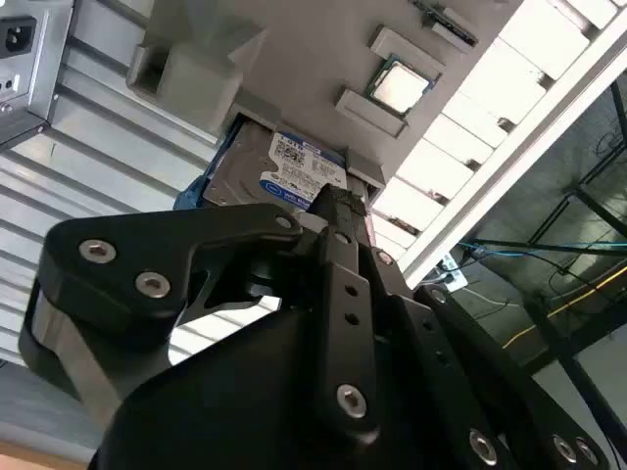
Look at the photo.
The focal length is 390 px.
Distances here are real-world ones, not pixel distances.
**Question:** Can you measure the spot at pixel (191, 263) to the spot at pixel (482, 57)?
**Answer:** 28.8 centimeters.

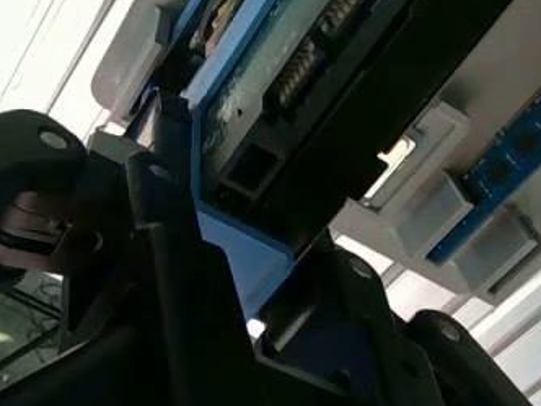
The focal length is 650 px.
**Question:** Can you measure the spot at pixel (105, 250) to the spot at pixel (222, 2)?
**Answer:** 10.2 centimeters.

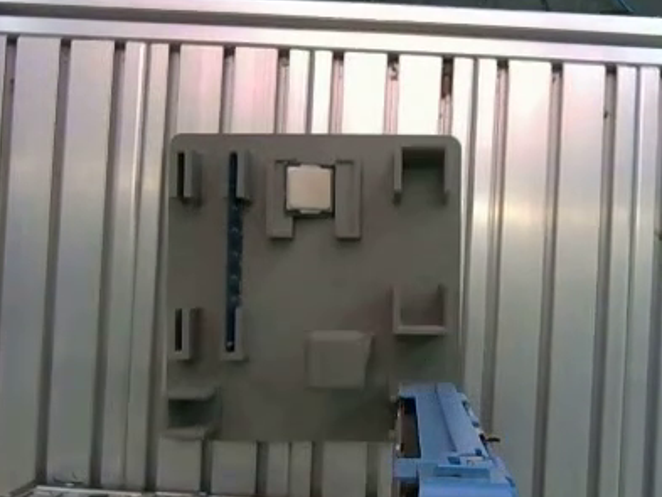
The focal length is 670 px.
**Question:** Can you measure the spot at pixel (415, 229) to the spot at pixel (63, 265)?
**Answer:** 25.7 centimeters.

